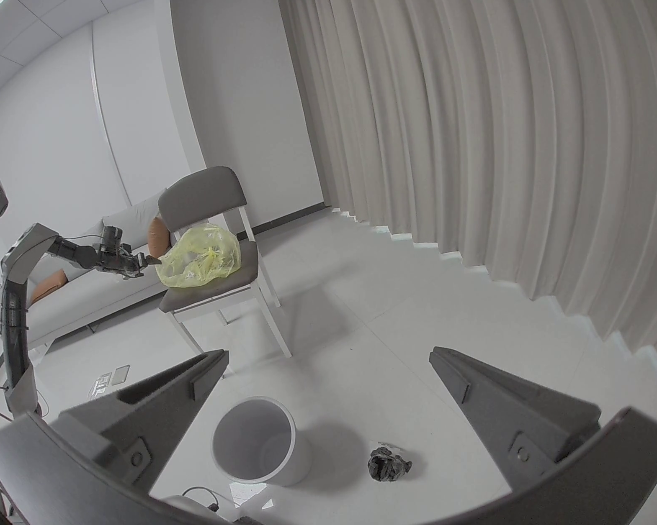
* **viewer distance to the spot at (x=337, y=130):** 166.2 centimetres
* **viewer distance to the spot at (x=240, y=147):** 192.8 centimetres
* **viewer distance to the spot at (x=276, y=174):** 219.8 centimetres
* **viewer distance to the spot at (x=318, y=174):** 238.8 centimetres
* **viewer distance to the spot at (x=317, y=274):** 142.2 centimetres
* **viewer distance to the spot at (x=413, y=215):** 134.6 centimetres
